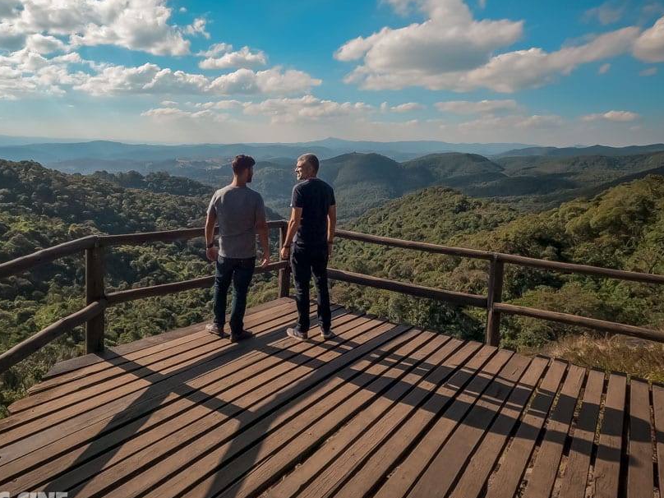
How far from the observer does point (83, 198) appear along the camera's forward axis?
52.7m

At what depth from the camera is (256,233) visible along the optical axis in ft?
12.9

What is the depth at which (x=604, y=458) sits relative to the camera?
102 inches

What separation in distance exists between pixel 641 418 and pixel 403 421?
1.65m

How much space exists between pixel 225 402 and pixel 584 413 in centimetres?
246

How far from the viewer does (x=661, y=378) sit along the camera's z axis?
401 cm

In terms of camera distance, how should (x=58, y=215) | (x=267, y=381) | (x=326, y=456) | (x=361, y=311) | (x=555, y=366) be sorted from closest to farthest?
1. (x=326, y=456)
2. (x=267, y=381)
3. (x=555, y=366)
4. (x=361, y=311)
5. (x=58, y=215)

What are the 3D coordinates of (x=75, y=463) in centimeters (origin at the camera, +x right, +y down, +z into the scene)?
(-135, 112, 218)

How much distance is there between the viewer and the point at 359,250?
2448 inches

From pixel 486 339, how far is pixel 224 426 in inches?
113

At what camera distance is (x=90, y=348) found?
3.59 metres

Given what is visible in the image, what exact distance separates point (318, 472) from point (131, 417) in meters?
1.25

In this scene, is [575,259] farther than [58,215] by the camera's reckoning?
No

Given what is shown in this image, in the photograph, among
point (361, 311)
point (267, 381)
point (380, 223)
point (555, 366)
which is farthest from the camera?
point (380, 223)

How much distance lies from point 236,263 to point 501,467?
2440mm

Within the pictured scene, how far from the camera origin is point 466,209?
214 feet

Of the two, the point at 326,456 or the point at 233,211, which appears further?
the point at 233,211

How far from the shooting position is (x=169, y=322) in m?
23.7

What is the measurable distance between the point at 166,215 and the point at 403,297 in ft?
123

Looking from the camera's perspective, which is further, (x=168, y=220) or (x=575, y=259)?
(x=168, y=220)

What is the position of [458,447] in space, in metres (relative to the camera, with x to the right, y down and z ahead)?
(0.72, 1.15, 2.60)

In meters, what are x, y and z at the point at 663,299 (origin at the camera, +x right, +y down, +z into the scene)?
(11.98, 1.79, 16.50)

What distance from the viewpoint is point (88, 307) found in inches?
133
